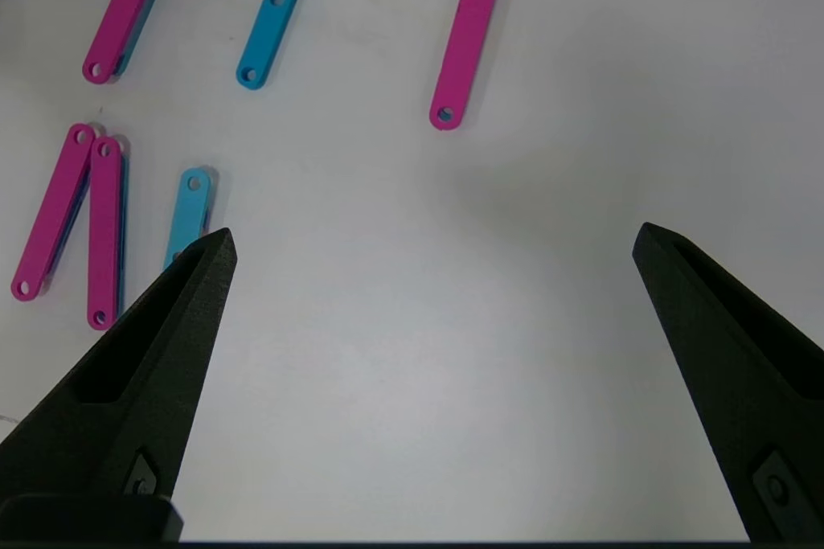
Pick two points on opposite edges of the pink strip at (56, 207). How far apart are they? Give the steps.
Physical span ≈ 12.9 cm
Edge pixels: (21, 301), (88, 126)
Span in the image = √((88 − 21)² + (301 − 126)²) = 187 px
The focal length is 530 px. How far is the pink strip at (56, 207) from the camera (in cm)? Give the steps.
Distance from the camera = focal length × physical span / span in the image = 530 × 12.9 / 187 = 36.6 cm
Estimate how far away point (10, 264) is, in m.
0.371
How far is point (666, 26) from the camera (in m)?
0.298
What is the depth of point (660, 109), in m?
0.299
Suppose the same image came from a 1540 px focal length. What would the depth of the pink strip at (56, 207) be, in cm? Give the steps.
Distance from the camera = focal length × physical span / span in the image = 1540 × 12.9 / 187 = 106.2 cm
